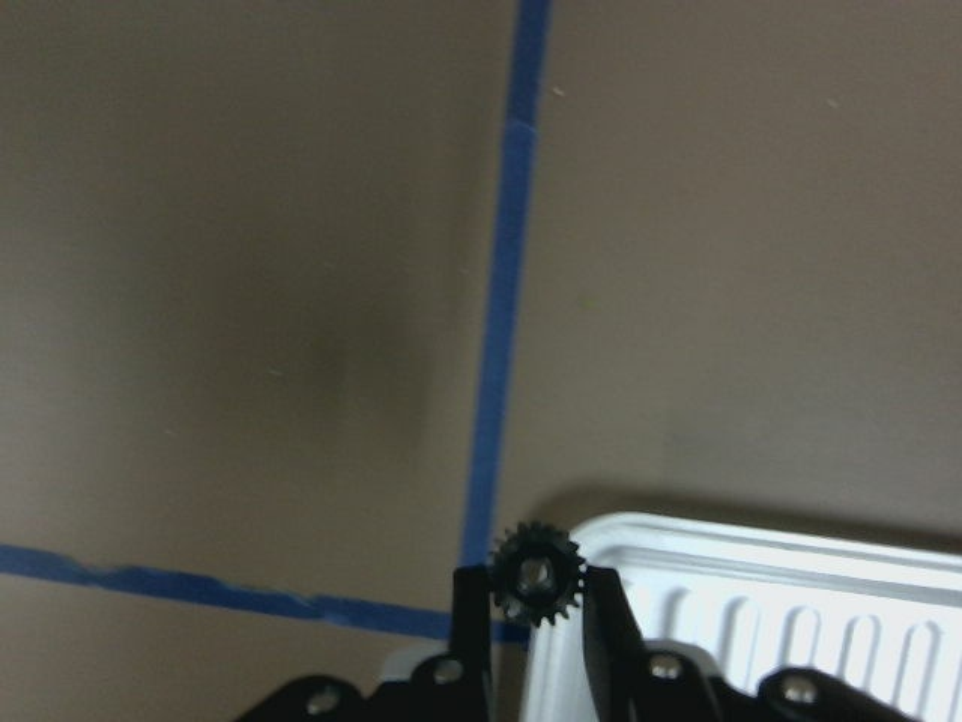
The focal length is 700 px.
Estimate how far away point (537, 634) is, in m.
0.230
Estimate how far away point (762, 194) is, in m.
0.219
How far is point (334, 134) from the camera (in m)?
0.218
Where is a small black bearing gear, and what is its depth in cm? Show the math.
Location: (535, 564)
Edges: (532, 623), (539, 522)
Size in pixels = √((539 − 532)² + (623 − 522)²) = 101 px
Physical size ≈ 2.2 cm
Depth = focal length × physical size ÷ size in pixels = 700 × 2.2 ÷ 101 = 15.2 cm
